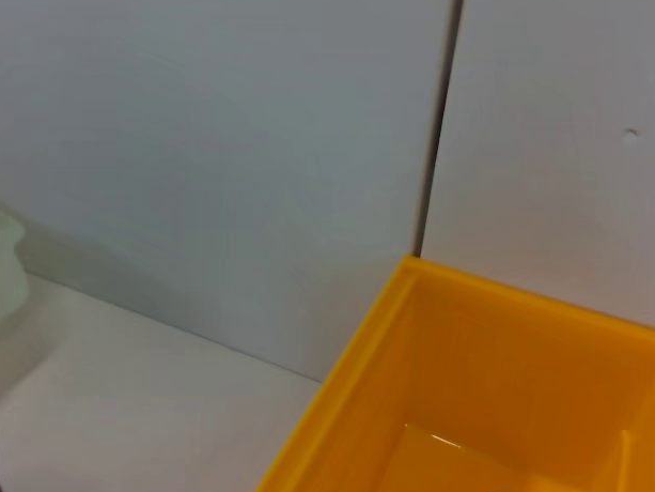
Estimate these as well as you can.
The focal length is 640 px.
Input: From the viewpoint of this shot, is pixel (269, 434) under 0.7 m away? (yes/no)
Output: yes
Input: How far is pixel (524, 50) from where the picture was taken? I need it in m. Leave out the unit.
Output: 0.254
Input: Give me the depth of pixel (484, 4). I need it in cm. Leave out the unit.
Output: 25.0
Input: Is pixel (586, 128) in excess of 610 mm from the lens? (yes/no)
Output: no
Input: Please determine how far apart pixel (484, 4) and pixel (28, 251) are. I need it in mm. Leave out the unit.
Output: 377
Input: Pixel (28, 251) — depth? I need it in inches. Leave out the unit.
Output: 19.0
